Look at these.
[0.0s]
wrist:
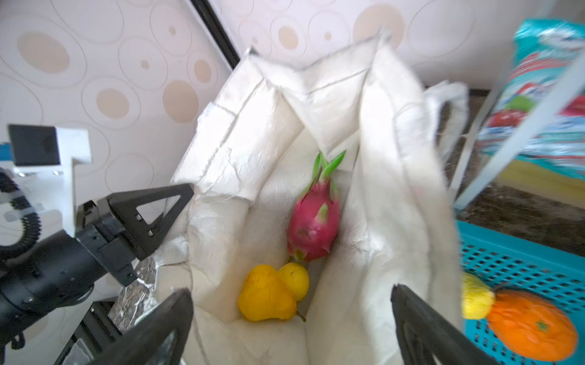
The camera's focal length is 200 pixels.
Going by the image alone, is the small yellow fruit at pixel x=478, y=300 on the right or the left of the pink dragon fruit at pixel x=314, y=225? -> right
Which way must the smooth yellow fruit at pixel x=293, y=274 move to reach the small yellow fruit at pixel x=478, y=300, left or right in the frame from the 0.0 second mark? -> right
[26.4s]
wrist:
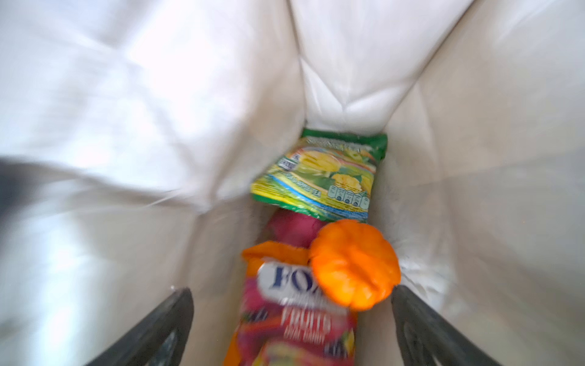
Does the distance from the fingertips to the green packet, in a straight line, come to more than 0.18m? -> No
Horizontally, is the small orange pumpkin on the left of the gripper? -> No
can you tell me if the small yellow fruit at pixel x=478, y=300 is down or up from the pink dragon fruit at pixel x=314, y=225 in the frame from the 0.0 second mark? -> down
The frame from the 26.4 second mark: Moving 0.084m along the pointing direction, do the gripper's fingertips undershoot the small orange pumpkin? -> No
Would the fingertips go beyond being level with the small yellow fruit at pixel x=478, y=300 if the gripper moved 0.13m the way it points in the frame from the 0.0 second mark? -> Yes
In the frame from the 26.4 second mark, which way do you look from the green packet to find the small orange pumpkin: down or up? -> down
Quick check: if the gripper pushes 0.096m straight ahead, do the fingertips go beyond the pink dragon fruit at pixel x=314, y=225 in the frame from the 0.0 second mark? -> No
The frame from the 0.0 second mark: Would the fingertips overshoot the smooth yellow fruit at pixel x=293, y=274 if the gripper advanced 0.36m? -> Yes
